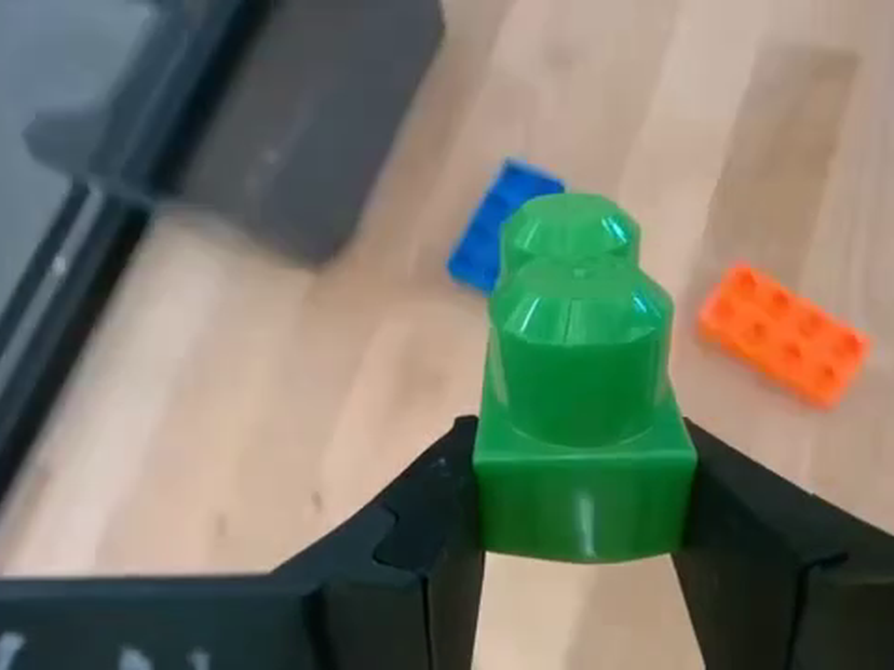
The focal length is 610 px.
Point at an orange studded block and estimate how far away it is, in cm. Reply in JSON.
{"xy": [803, 347], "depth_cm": 24.5}
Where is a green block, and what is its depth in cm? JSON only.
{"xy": [583, 449], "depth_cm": 8.6}
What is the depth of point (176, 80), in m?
0.340
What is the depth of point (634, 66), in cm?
31.6
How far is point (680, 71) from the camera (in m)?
0.311
